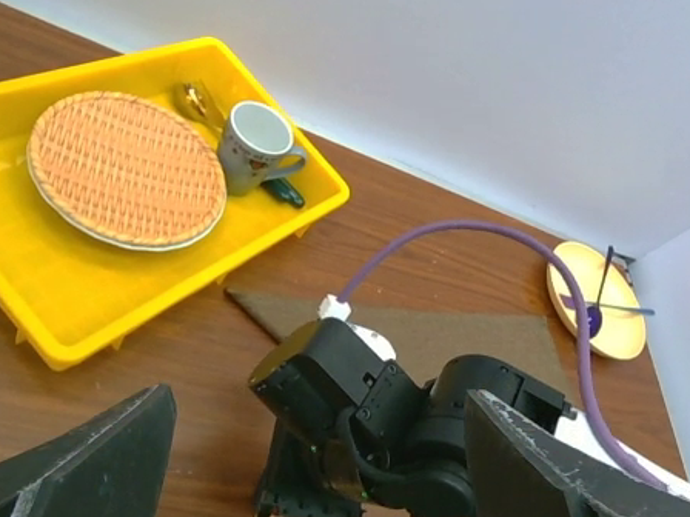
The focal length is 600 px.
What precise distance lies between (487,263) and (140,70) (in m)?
0.50

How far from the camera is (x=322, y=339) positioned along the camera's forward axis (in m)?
0.33

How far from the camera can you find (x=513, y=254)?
2.912 ft

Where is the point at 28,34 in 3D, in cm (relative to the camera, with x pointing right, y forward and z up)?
(-33.3, 64.8, 23.5)

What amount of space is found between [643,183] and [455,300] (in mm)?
407

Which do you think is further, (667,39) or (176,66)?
(667,39)

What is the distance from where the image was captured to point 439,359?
2.300 ft

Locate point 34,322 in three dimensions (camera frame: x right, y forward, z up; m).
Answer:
(-0.225, 0.431, -0.046)

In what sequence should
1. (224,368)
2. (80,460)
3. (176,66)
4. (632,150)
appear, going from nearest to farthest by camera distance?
(80,460), (224,368), (176,66), (632,150)

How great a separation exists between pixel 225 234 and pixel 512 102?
432 millimetres

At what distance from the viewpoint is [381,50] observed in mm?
749

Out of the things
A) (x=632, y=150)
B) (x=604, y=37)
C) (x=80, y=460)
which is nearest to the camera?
(x=80, y=460)

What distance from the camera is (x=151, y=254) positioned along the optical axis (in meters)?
0.58

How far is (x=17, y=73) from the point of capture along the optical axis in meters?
0.61

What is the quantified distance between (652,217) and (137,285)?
84.9 centimetres

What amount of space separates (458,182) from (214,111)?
39.0 centimetres

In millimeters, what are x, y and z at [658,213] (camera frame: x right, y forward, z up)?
(525, 1002, 75)

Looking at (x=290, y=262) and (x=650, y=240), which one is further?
(x=650, y=240)

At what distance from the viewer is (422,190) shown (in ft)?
2.81

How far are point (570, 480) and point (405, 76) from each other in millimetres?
743

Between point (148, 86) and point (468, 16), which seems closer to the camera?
point (148, 86)

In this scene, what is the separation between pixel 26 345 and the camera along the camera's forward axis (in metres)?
0.48

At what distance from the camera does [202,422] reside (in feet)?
1.70
